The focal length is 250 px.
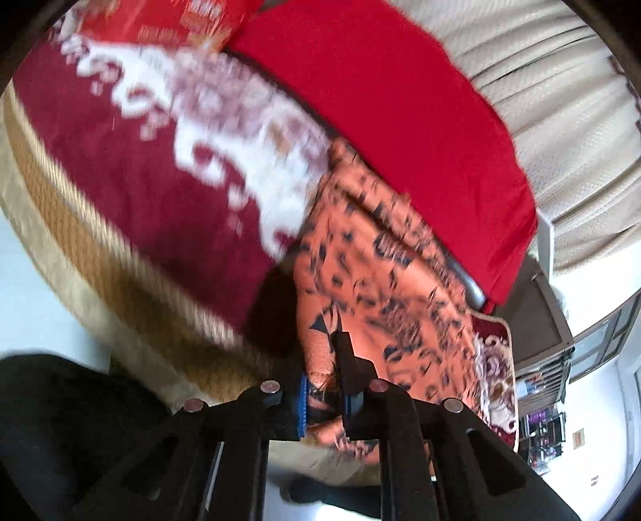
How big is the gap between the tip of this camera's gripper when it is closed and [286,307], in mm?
51

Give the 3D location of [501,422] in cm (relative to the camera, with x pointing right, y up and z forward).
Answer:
(51.8, -42.6, 46.0)

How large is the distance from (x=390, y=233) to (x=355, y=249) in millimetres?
80

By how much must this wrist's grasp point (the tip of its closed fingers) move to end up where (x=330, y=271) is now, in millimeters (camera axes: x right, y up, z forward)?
(10, 36, 95)

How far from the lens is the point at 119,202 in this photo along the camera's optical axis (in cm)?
10.8

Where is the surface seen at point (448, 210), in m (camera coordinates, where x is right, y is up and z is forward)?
(0.360, 0.178, 0.613)

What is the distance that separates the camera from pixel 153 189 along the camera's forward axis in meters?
0.126

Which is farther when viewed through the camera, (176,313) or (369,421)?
(176,313)

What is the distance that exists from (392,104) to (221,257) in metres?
0.600

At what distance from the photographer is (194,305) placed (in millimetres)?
131

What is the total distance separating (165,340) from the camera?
14.7 centimetres

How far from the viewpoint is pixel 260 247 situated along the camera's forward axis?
0.179 metres

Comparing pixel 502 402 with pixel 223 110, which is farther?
pixel 502 402

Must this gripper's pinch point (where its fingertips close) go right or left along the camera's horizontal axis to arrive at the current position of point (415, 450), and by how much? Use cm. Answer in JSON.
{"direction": "right", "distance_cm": 2.5}

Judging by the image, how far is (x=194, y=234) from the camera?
0.142 metres

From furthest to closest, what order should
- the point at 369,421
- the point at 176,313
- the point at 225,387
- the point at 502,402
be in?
the point at 502,402 > the point at 225,387 > the point at 176,313 > the point at 369,421

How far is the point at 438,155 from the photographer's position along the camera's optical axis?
0.562 meters

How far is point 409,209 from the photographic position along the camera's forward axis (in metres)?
0.471

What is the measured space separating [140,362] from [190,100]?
246 millimetres

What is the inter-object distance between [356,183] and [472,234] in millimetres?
538

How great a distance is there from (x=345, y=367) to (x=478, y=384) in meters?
0.463

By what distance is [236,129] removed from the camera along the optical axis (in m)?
0.208

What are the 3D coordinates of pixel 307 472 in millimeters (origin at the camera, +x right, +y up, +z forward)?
(-16, -235, 220)

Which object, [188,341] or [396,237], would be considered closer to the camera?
[188,341]

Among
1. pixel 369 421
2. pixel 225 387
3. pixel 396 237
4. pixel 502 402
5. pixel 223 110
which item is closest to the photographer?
pixel 369 421

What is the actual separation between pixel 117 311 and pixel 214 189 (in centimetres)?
11.8

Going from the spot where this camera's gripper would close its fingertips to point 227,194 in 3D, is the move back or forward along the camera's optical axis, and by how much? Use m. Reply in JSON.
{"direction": "forward", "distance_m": 0.040}
